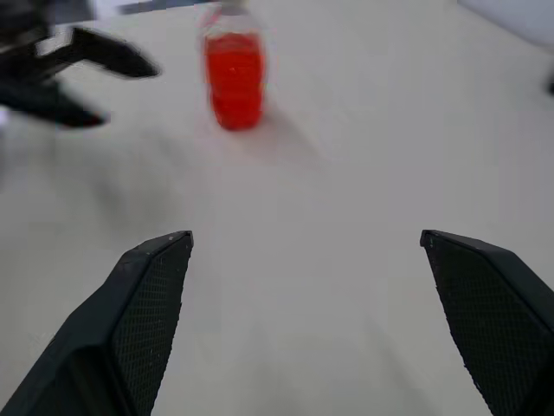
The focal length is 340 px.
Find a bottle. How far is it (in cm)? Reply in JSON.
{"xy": [234, 49], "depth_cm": 33.3}
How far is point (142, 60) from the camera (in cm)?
28.2
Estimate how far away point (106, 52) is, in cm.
28.2
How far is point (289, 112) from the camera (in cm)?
42.4
